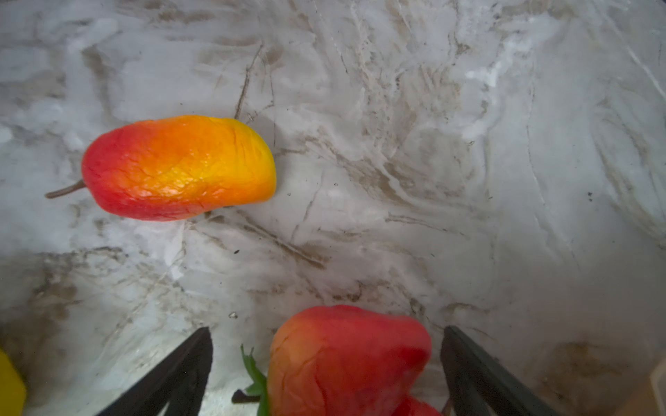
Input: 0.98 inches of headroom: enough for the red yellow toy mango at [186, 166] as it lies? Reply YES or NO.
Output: NO.
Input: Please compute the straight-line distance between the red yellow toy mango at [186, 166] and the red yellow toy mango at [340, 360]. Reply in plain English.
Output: Somewhere around 3.7 inches.
